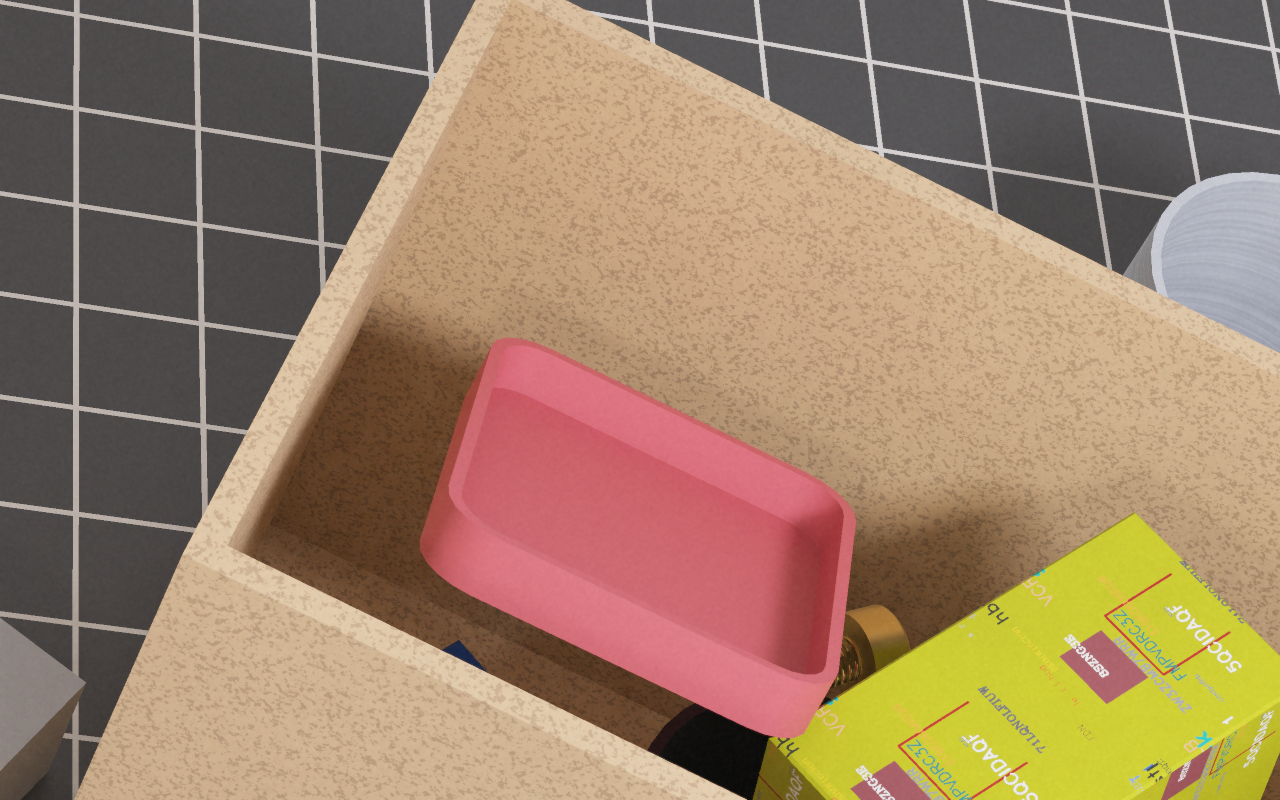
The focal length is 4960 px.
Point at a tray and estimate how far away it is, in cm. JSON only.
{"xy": [644, 538], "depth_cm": 116.1}
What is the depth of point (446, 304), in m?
1.248
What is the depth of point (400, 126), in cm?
143.5
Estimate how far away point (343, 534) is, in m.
1.323
